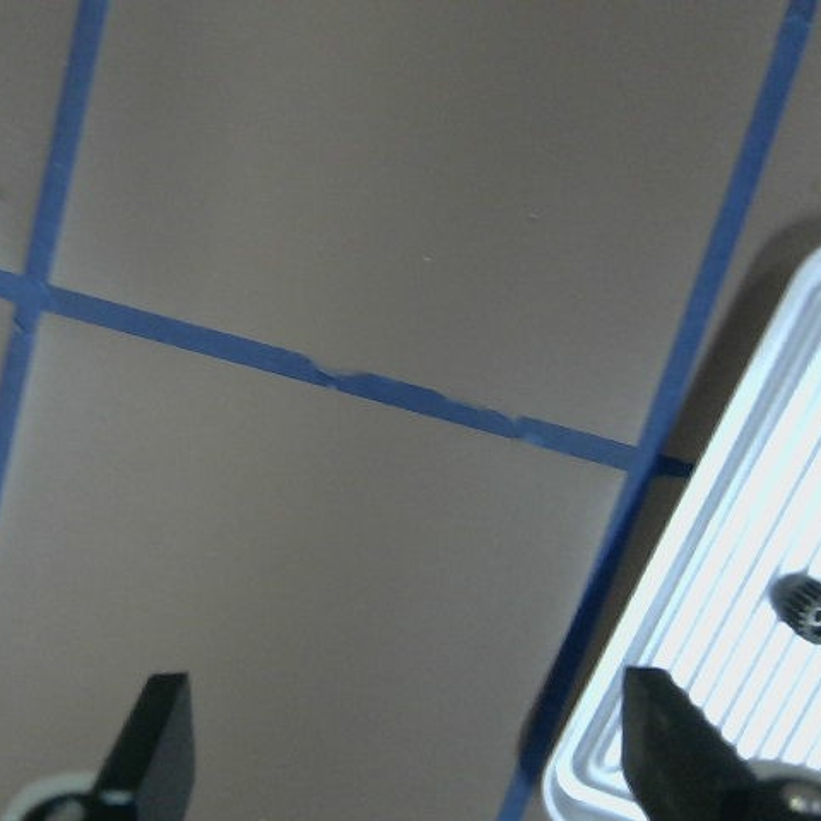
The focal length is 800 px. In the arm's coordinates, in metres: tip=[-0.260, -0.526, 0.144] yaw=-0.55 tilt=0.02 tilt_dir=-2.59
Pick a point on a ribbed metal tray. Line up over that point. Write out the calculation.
Ribbed metal tray: at (787, 491)
Where the gripper would land: (379, 508)
Offset right in the image ≈ 0.156 m
Offset up in the image ≈ 0.004 m
Image right, in the arm's axes = (cos(yaw), sin(yaw)) = (cos(-0.55), sin(-0.55)) = (0.853, -0.523)
Image up, in the arm's axes = (-sin(yaw), cos(yaw)) = (0.523, 0.853)
Move = offset right × image right + offset up × image up = 0.156 × (0.853, -0.523) + 0.004 × (0.523, 0.853) = (0.135, -0.078) m
Target = tip + move = (-0.260, -0.526) + (0.135, -0.078) = (-0.125, -0.604) m
Distance to move = √(0.135² + (-0.078)²) = 0.156 m
Lined up already (within 0.02 m)? 0.156 ≥ 0.02, so no
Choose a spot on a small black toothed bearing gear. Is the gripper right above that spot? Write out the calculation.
Small black toothed bearing gear: at (816, 614)
Where the gripper would land: (379, 508)
Offset right in the image ≈ 0.168 m
Offset up in the image ≈ -0.045 m
Image right, in the arm's axes = (cos(yaw), sin(yaw)) = (cos(-0.55), sin(-0.55)) = (0.853, -0.523)
Image up, in the arm's axes = (-sin(yaw), cos(yaw)) = (0.523, 0.853)
Move = offset right × image right + offset up × image up = 0.168 × (0.853, -0.523) + (-0.045) × (0.523, 0.853) = (0.120, -0.126) m
Target = tip + move = (-0.260, -0.526) + (0.120, -0.126) = (-0.140, -0.652) m
Distance to move = √(0.120² + (-0.126)²) = 0.174 m
Lined up (within 0.02 m)? 0.174 ≥ 0.02, so no
